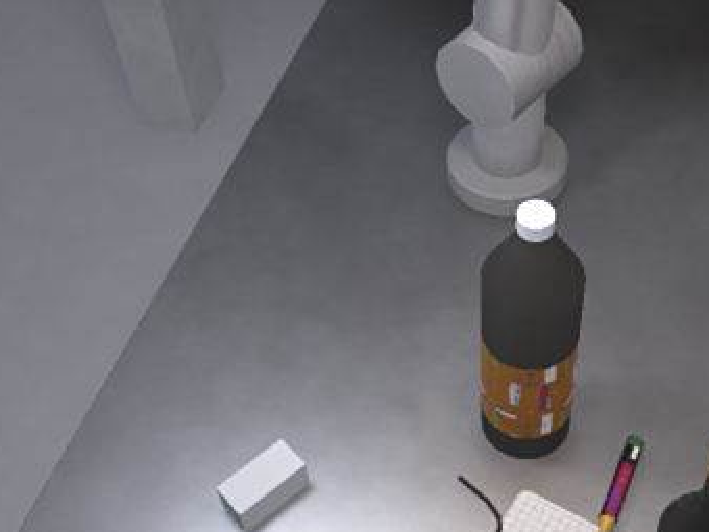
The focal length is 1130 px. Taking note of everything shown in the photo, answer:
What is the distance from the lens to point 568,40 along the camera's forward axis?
1186 mm

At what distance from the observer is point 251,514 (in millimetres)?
1070

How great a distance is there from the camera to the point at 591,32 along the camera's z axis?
59.03 inches

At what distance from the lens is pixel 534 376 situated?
0.995 m

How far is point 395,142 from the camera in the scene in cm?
140.1

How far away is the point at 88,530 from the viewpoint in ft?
3.613
